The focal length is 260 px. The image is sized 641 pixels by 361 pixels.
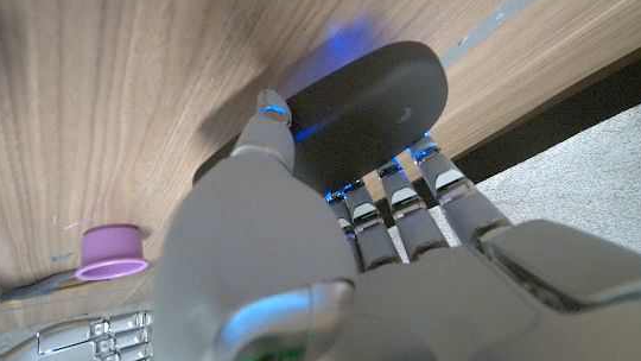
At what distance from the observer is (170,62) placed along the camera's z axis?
0.143 metres

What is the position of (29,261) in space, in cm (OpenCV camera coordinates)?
(-33.4, 8.6, 29.2)

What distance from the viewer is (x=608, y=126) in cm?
29.0

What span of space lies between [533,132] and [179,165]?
43.8cm

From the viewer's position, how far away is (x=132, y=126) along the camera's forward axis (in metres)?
0.172

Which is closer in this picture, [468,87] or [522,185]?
[468,87]

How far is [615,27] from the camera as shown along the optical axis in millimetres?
254

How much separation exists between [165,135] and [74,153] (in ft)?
0.190

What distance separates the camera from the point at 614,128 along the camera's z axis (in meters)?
0.287

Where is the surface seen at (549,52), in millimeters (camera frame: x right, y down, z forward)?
(211, -108, 253)

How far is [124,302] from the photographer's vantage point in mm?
634

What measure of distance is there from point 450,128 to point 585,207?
166mm

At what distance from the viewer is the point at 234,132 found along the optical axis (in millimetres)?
207

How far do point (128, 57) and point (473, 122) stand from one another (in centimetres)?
35.6

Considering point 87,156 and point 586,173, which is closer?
point 87,156

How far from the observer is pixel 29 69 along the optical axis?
0.124 m

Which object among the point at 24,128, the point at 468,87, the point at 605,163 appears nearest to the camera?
the point at 24,128

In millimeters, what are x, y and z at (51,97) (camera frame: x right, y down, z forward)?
(-141, -39, 138)

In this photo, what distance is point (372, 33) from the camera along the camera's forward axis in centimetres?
16.9

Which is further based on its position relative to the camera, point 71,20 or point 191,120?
point 191,120

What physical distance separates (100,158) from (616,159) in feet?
1.585

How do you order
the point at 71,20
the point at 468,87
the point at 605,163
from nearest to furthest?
1. the point at 71,20
2. the point at 468,87
3. the point at 605,163

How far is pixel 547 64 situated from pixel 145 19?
1.124 feet
